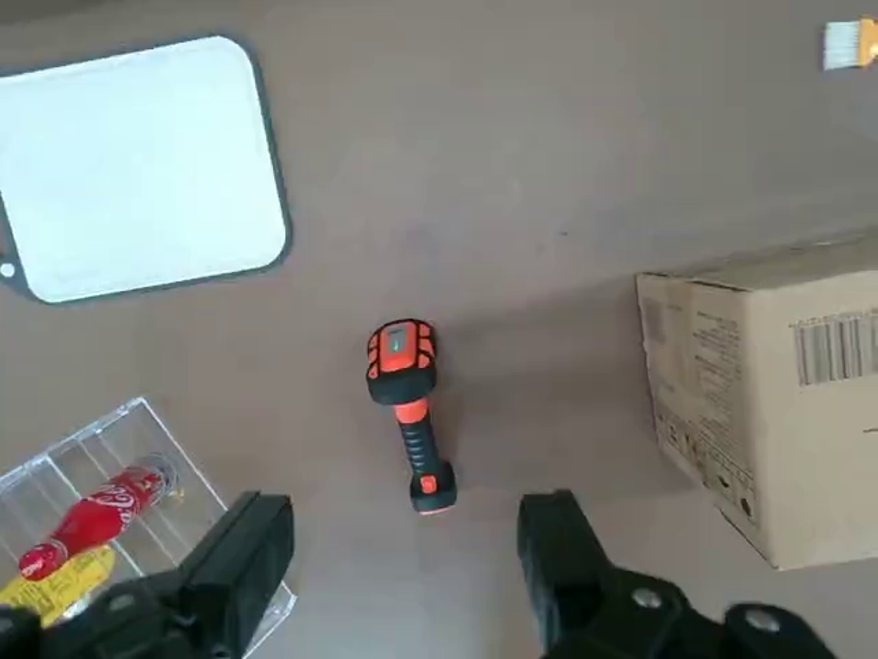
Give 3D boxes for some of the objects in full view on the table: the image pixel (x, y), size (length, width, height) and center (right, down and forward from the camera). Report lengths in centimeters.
1. orange black barcode scanner: [401, 374], [20.0, 6.7, 9.8], [-1.8, 9.1, 55.4] cm

